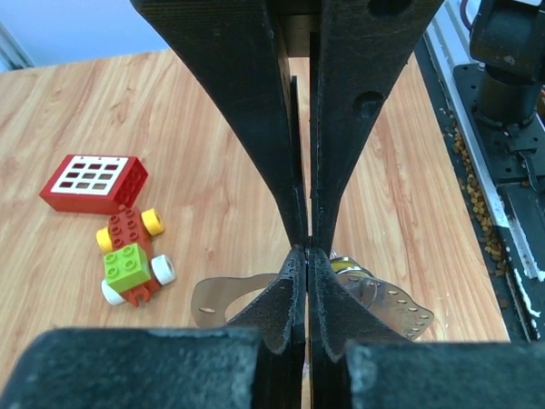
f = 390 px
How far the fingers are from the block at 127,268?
Roughly 25.0cm.

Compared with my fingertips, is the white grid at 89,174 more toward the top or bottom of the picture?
The white grid at 89,174 is closer to the top edge than the fingertips.

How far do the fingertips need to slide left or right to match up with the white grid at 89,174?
It's 25.1cm to the left.

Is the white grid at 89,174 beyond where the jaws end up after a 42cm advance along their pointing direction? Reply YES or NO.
NO

